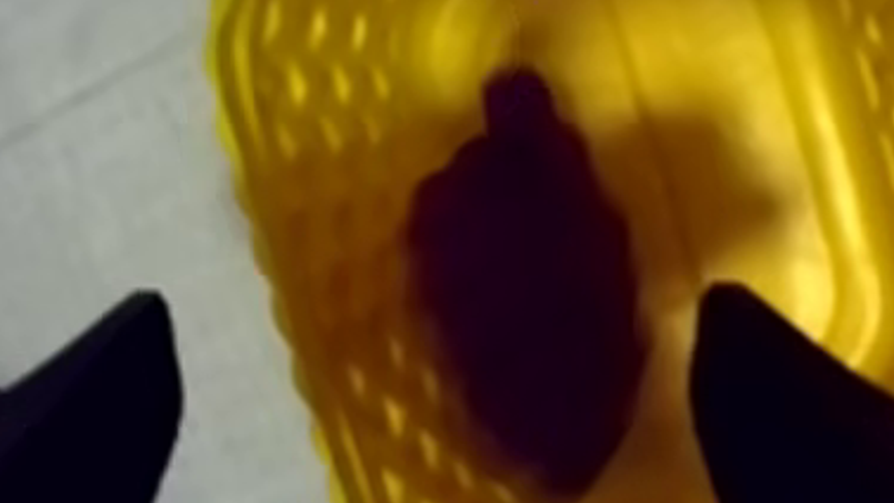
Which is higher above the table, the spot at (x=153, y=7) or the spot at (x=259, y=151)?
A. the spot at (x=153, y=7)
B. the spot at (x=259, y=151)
B
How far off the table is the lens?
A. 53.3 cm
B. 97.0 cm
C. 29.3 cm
C
